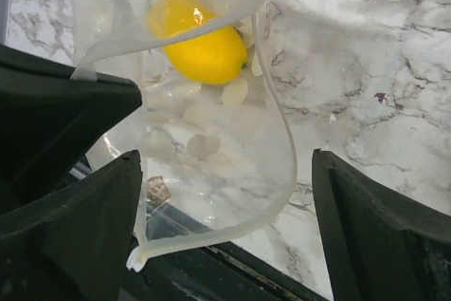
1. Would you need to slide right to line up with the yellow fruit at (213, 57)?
no
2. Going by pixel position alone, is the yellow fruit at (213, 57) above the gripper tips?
yes
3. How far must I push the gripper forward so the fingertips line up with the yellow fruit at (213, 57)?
about 16.2 cm
